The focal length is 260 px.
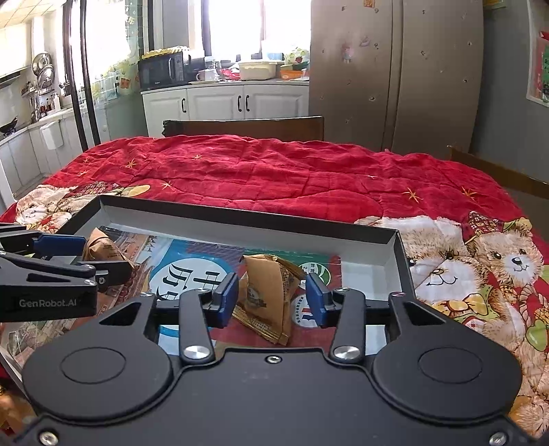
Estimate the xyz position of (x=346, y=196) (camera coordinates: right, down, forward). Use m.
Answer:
(0.093, -0.025, 0.317)

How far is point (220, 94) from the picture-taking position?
1.61m

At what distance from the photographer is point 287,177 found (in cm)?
35.5

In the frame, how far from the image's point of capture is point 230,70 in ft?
5.57

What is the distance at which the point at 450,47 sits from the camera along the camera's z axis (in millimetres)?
809

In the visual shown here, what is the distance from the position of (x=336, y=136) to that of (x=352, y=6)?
2.276 ft

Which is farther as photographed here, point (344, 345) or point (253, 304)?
point (253, 304)

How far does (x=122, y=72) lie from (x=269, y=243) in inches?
87.02

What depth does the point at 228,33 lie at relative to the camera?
176.3 centimetres

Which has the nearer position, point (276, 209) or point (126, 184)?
point (276, 209)

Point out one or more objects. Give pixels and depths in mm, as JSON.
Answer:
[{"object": "black microwave", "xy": [165, 70], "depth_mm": 1601}, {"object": "tall steel fridge", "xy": [395, 75], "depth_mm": 991}]

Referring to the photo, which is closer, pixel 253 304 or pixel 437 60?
pixel 253 304

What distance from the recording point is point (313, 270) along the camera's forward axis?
205 mm

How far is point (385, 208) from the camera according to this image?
11.56 inches

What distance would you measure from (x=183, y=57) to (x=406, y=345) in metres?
2.01

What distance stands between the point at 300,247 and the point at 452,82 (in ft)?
4.27

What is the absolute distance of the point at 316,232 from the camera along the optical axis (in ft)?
0.71

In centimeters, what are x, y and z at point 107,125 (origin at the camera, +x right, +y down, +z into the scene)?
(-131.6, -72.6, 163.5)
